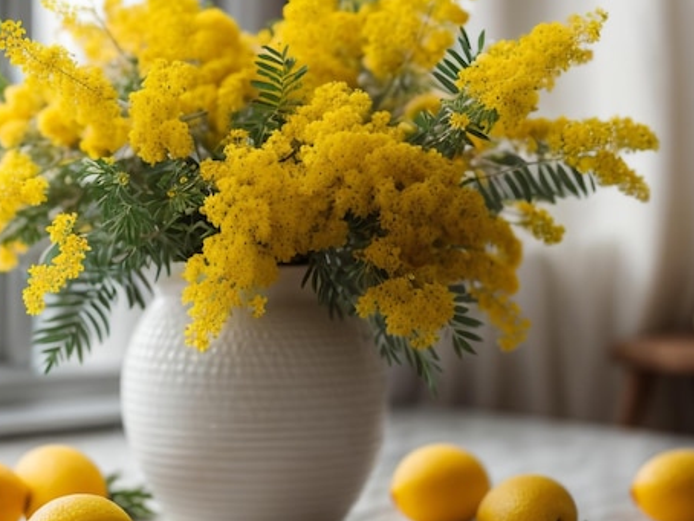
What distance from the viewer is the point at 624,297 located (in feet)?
6.90

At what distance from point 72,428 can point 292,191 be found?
3.11 feet

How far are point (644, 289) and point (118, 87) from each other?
1.28 metres

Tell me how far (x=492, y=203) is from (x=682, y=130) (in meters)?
1.17

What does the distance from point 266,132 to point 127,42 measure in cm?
20

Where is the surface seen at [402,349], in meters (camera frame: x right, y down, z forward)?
(0.05, 0.07, 1.03)

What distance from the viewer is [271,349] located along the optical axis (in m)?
0.97

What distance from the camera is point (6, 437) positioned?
164 centimetres

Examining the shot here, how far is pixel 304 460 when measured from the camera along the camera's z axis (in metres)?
0.97

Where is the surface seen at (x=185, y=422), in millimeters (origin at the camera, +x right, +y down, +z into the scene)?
(-127, 128, 967)

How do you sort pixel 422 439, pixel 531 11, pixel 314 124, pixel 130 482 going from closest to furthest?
pixel 314 124 → pixel 130 482 → pixel 422 439 → pixel 531 11

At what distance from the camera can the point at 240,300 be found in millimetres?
908

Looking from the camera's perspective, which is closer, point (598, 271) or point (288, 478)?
point (288, 478)

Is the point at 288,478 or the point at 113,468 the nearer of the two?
the point at 288,478

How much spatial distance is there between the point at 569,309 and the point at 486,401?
0.22 meters

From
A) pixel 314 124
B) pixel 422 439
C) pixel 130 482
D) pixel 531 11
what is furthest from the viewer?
pixel 531 11

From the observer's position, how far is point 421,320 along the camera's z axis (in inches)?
33.9

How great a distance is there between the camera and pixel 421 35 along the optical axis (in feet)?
3.33

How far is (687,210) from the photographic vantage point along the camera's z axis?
7.01 ft

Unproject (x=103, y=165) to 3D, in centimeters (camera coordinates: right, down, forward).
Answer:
(-18, -7, 88)

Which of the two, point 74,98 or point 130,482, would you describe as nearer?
point 74,98

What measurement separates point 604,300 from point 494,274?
120cm

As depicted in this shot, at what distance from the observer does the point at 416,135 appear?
3.09ft
